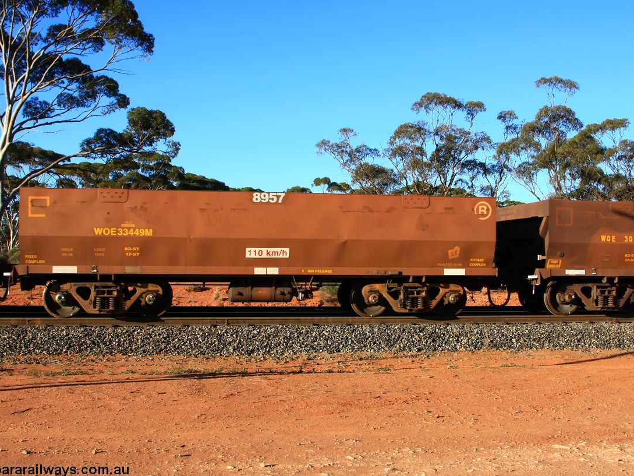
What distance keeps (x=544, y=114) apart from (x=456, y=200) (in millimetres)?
34421

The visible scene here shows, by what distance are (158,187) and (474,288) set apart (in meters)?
35.0

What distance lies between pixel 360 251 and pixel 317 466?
779cm

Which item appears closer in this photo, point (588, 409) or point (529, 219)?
point (588, 409)

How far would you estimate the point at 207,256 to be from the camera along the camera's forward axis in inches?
477

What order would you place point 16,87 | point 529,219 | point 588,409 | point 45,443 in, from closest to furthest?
point 45,443 → point 588,409 → point 529,219 → point 16,87

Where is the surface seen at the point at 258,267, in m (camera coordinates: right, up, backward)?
(-1.30, -0.66, -12.20)

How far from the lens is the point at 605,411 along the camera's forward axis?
21.3ft

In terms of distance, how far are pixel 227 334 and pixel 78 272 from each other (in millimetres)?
3707

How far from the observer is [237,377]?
26.7ft

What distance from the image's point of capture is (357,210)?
12.4 meters

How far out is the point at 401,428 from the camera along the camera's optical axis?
5.83m

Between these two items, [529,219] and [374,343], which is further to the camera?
[529,219]

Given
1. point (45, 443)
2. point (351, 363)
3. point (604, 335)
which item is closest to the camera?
point (45, 443)

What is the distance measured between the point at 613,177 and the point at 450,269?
35919mm

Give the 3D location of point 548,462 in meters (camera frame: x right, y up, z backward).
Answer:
(2.09, -2.02, -4.88)

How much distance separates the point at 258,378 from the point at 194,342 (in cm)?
259

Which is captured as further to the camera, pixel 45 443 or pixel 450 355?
pixel 450 355

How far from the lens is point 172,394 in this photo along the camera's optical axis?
7118 mm

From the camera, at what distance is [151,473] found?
4.58 metres

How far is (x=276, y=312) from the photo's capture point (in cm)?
1337

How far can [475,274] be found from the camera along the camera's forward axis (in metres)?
12.6

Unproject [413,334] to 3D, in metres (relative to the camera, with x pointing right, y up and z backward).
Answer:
(1.93, -1.93, -10.95)
